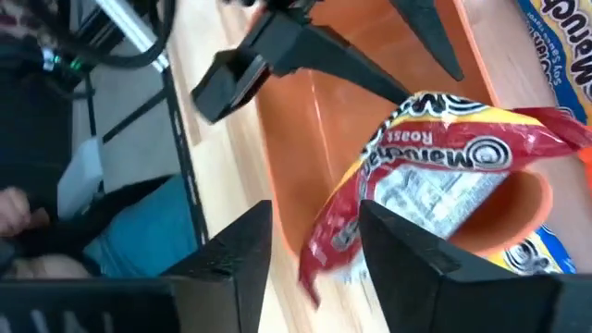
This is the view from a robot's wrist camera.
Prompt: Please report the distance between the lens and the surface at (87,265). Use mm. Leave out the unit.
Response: 577

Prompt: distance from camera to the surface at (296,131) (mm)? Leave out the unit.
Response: 248

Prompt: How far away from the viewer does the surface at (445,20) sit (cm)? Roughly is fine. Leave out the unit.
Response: 20

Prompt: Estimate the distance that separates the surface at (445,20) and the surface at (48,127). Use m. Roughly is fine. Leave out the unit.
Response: 2.50

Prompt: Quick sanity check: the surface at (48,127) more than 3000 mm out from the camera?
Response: nope

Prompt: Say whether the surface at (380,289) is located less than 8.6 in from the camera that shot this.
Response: yep

